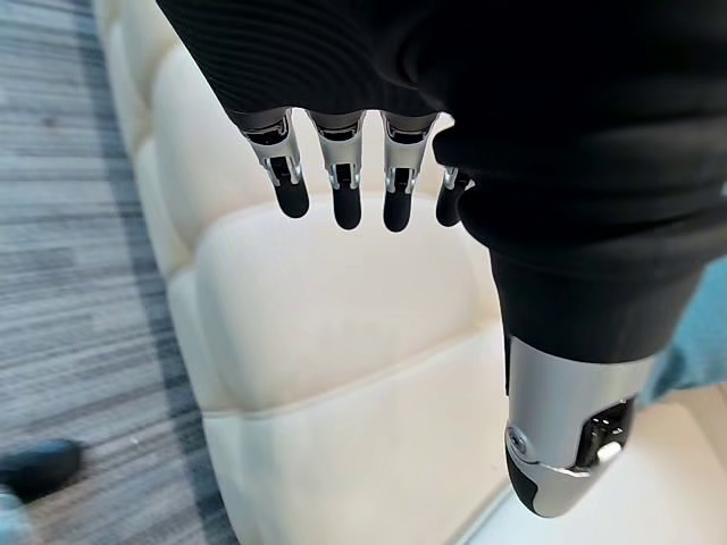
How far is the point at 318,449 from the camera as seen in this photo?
0.31 meters

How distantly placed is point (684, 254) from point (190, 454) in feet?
2.16

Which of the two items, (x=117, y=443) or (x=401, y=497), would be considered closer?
(x=401, y=497)

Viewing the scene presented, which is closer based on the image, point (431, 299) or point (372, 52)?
point (372, 52)

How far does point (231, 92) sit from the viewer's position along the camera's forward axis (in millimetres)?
87

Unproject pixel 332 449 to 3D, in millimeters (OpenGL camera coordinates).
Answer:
(-34, -134, -303)

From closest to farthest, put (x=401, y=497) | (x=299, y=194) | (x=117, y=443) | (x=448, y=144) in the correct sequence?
(x=448, y=144), (x=299, y=194), (x=401, y=497), (x=117, y=443)

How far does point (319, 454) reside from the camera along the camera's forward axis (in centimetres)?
30.5

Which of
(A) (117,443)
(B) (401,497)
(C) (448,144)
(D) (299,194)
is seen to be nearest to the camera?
(C) (448,144)

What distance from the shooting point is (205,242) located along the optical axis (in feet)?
1.21

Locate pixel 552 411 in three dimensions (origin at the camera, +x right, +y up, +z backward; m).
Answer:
(0.033, -0.022, -0.065)

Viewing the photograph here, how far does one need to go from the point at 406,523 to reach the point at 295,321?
0.20 meters

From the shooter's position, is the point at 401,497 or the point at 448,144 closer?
the point at 448,144

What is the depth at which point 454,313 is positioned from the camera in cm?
39.2

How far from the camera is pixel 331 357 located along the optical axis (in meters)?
0.31

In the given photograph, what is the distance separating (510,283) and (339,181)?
0.422ft

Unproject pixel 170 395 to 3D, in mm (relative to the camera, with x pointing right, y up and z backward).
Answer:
(-320, -165, -566)

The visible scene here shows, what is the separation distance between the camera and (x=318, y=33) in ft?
0.21

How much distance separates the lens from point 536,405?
6.7 centimetres

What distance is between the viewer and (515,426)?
0.246 feet

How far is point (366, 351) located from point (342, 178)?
18.7cm

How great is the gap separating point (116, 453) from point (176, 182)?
0.40 meters

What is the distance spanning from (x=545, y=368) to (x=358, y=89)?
71mm
